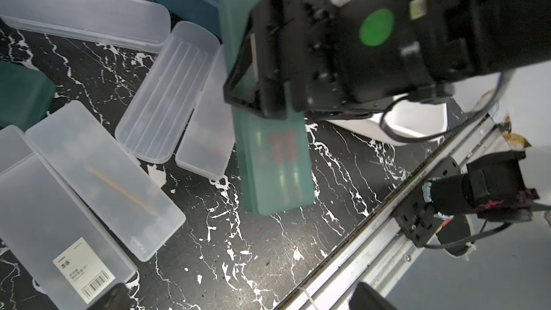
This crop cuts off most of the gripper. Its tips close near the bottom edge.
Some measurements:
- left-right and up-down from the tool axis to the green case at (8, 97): left: 26.8 cm and up: 3.5 cm
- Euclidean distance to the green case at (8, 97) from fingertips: 33.8 cm
